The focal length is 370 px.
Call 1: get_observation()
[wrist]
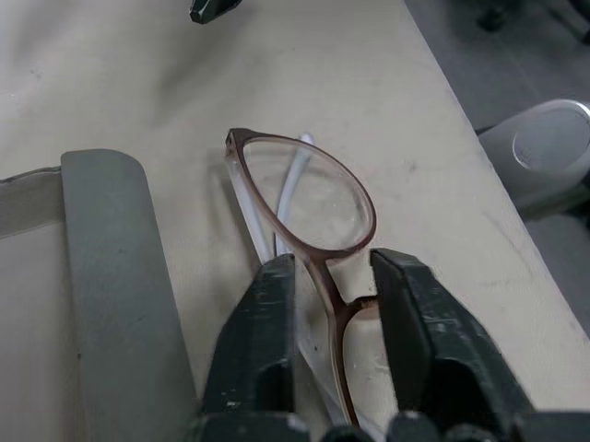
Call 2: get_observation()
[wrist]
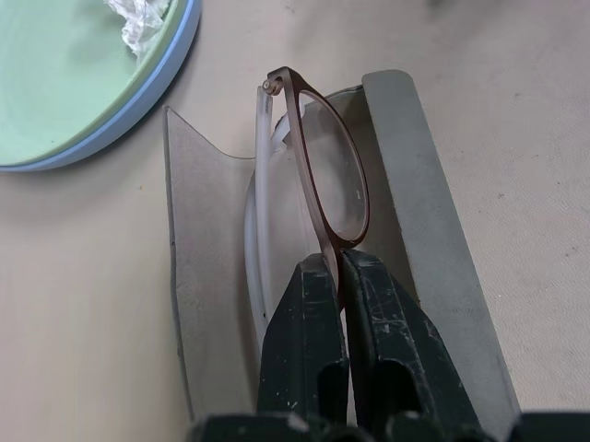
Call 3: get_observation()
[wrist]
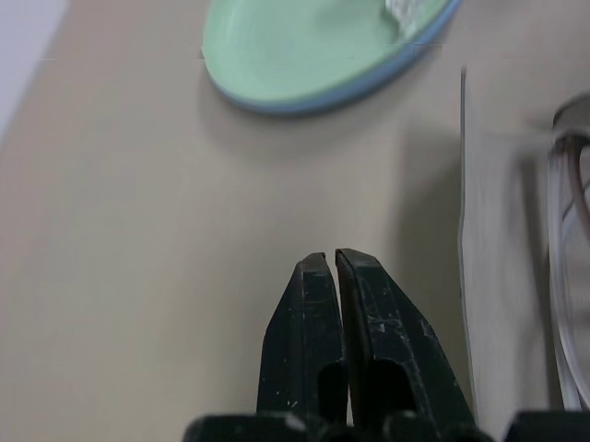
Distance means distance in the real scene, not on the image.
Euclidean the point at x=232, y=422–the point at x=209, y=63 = 10.2 inches
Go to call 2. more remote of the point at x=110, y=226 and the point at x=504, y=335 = The point at x=110, y=226
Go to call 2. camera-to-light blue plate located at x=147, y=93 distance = 7.2 inches
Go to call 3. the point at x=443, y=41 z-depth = 7.7 inches
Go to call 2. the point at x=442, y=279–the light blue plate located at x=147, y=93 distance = 6.4 inches
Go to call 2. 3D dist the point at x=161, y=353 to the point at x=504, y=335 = 5.6 inches
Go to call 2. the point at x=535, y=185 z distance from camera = 5.4 inches
